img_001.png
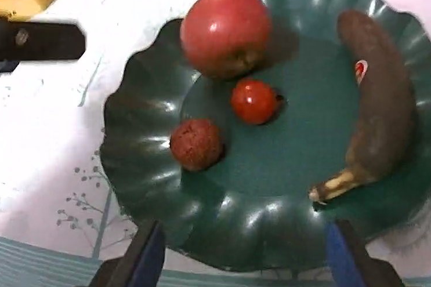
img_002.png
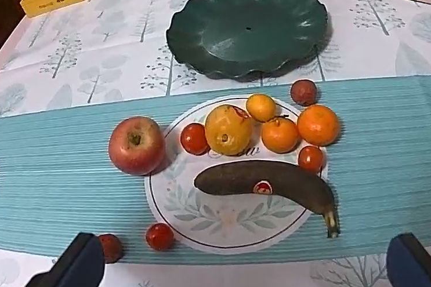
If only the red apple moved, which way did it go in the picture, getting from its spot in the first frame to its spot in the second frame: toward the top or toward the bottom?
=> toward the bottom
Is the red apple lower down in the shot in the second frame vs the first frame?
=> yes
